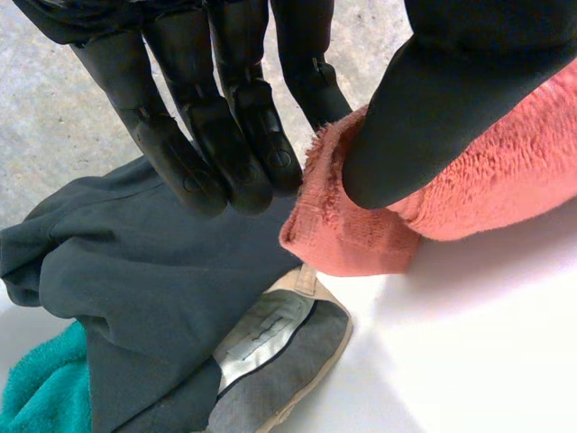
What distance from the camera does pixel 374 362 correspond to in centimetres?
21.8

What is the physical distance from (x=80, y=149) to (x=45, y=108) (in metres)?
0.068

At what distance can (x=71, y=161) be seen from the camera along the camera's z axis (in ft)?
1.754

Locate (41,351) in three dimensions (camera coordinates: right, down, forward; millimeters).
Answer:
(-232, 123, 327)

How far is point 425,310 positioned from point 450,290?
21 millimetres

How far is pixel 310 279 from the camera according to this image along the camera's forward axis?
0.261 metres

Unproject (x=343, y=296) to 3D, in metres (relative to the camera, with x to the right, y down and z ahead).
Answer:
(0.042, 0.060, 0.275)

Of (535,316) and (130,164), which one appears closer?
(535,316)

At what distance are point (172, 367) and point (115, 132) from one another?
0.437m

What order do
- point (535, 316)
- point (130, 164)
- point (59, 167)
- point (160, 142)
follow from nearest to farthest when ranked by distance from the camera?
point (160, 142), point (535, 316), point (130, 164), point (59, 167)

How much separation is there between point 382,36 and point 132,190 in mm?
508

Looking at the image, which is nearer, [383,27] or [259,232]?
[259,232]

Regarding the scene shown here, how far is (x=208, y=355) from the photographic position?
22.3cm

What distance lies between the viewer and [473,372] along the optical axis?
185 millimetres

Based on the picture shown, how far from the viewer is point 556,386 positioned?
0.162 metres

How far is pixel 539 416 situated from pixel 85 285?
25.9cm

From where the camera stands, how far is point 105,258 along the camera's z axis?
244mm

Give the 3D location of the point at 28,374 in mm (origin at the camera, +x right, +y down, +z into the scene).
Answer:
(-230, 137, 310)

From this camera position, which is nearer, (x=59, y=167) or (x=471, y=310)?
(x=471, y=310)

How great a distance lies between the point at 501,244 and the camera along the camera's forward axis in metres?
0.233

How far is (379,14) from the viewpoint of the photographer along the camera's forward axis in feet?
1.949

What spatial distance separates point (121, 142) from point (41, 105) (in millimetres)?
110

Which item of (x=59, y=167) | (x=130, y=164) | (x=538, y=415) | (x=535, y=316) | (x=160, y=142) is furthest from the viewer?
(x=59, y=167)
